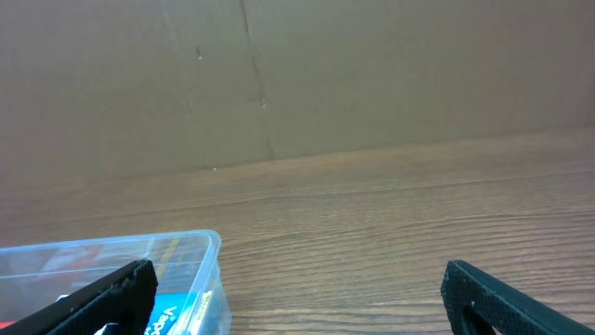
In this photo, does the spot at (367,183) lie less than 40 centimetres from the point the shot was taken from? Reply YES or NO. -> NO
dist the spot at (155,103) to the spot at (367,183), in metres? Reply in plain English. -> The 3D distance between the spot at (155,103) and the spot at (367,183) comes to 0.440 metres.
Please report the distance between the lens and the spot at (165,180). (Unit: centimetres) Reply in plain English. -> Looking through the camera, the spot at (165,180) is about 63.8 centimetres away.
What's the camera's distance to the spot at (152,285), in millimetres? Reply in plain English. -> Measured from the camera, the spot at (152,285) is 94 millimetres away.
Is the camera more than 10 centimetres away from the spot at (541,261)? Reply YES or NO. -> YES
